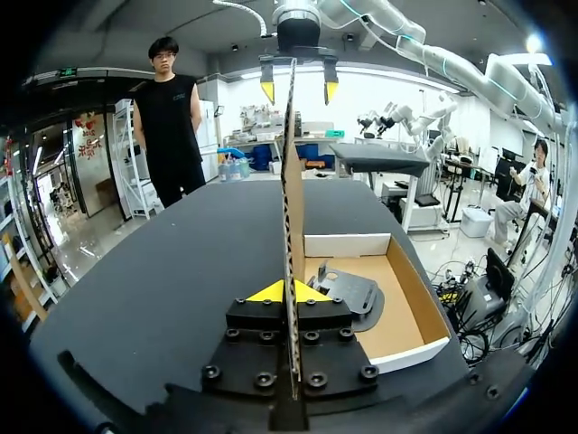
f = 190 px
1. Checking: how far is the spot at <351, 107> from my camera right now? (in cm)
403 cm
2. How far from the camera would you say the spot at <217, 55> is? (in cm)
338 cm
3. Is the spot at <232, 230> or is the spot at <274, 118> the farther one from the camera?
the spot at <274, 118>
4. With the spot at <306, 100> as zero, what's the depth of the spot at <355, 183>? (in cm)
-348 cm
